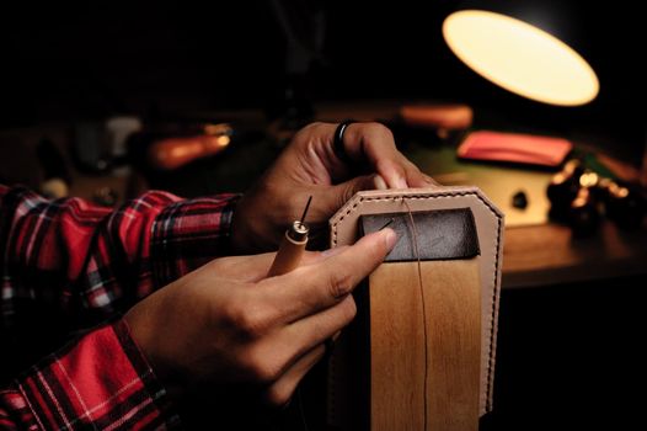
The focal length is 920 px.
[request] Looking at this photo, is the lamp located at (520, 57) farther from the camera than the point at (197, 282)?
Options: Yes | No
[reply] Yes
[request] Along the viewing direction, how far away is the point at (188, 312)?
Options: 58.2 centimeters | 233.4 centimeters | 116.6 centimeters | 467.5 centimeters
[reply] 58.2 centimeters
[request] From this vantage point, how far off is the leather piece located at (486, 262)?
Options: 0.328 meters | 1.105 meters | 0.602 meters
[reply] 0.602 meters
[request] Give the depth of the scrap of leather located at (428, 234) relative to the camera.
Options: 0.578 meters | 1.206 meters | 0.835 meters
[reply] 0.578 meters
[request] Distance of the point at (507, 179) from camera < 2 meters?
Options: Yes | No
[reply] Yes
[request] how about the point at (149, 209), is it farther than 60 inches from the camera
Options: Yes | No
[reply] No
